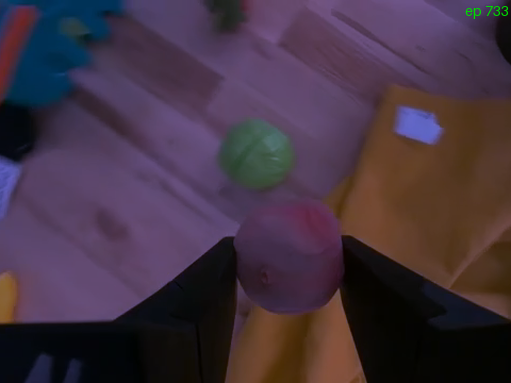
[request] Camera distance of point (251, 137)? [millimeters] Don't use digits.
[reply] Two hundred thirty-two millimetres.
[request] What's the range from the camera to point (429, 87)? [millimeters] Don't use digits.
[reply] Two hundred fifty-eight millimetres.
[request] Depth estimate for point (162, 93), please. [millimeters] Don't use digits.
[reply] Two hundred eighty-four millimetres.
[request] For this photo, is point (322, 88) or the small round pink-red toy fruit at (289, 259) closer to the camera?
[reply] The small round pink-red toy fruit at (289, 259).
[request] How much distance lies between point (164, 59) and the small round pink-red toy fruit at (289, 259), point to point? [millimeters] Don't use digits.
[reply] Two hundred forty-seven millimetres.
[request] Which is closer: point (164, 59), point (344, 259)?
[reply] Point (344, 259).
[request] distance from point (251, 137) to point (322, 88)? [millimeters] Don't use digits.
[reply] Seventy-eight millimetres.
